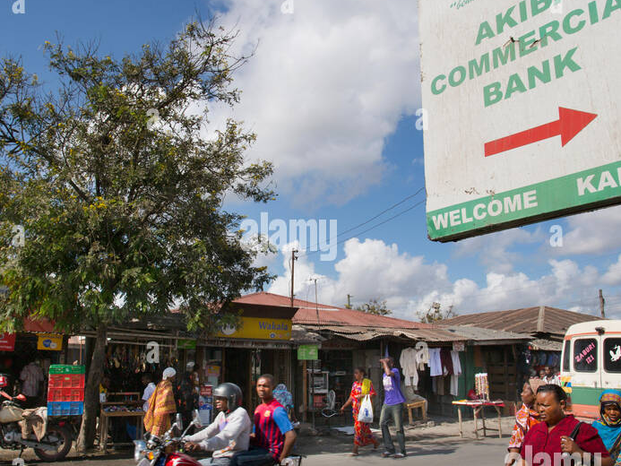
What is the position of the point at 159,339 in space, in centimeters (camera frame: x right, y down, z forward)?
(-387, 272, 1387)

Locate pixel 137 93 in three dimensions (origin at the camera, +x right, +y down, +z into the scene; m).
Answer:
(-4.04, -3.20, 13.12)

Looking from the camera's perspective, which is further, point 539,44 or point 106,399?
point 106,399

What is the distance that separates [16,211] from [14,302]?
1.88m

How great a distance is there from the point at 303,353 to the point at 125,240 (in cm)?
695

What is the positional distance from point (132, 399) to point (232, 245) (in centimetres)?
449

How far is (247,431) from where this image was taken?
5400 millimetres

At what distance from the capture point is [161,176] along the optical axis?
39.2ft

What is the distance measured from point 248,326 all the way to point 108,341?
4028 mm

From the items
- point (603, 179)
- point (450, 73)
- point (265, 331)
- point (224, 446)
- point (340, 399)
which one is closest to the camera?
point (603, 179)

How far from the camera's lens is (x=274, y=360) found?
1714cm

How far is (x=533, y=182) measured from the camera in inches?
121

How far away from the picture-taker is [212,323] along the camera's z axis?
13.0 metres

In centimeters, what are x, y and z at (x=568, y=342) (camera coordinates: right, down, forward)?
(568, 246, 1240)

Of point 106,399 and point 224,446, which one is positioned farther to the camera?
point 106,399

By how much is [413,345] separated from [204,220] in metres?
9.86

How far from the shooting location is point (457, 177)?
350cm

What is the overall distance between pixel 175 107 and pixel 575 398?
11039 mm

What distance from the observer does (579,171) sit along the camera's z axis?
9.55ft

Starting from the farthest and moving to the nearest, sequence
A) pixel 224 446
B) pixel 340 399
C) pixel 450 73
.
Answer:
pixel 340 399, pixel 224 446, pixel 450 73

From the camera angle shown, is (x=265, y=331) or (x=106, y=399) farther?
(x=265, y=331)

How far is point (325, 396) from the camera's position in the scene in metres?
17.9

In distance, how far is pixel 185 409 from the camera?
13480mm
